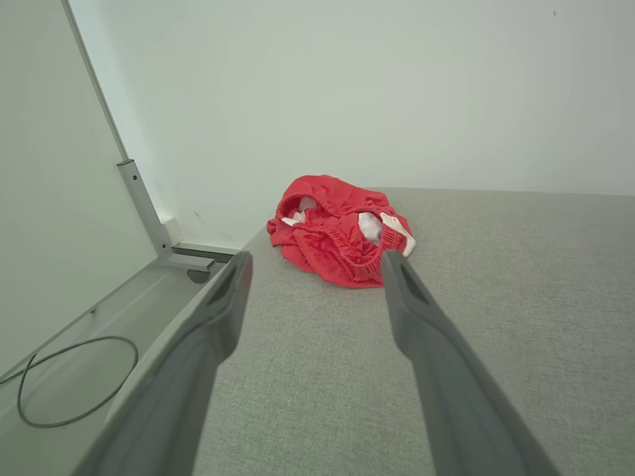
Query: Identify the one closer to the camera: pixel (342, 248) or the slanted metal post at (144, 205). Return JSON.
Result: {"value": "pixel (342, 248)"}
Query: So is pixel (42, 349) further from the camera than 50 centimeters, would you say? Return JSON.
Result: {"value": true}
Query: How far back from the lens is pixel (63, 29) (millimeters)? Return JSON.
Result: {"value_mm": 708}
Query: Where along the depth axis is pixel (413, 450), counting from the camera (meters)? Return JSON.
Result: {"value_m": 0.206}
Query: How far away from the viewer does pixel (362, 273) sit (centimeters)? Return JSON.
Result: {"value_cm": 31.8}
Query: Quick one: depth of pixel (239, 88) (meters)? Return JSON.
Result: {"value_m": 0.761}
